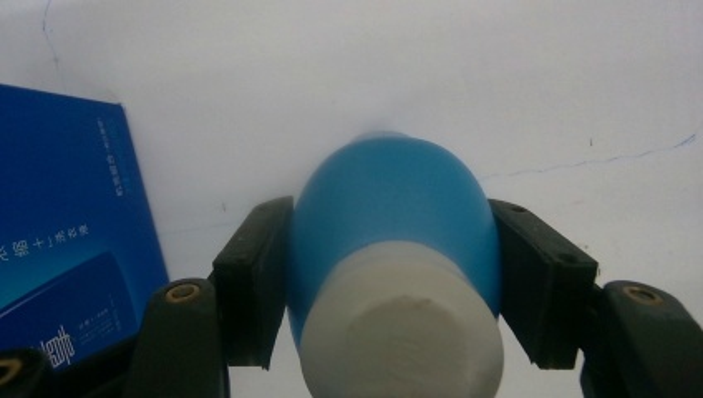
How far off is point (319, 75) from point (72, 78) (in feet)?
0.552

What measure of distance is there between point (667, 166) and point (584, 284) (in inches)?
9.33

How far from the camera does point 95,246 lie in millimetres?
197

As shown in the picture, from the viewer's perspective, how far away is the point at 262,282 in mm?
74

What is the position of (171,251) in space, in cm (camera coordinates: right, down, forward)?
(-12.9, 3.7, 25.7)

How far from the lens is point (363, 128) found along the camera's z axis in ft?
0.784

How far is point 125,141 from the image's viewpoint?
0.782 feet

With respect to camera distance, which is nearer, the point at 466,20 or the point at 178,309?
the point at 178,309

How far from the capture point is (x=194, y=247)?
0.256 m

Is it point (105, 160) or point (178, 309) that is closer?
point (178, 309)

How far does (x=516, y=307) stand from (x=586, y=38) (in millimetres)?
222

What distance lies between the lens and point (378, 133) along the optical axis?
237 millimetres

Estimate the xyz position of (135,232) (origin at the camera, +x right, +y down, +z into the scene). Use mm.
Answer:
(-140, 22, 232)

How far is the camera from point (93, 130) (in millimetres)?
212

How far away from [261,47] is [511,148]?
0.178m

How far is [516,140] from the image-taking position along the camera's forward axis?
237 mm

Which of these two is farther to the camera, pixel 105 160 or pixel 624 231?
pixel 624 231

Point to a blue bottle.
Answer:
[398, 216]
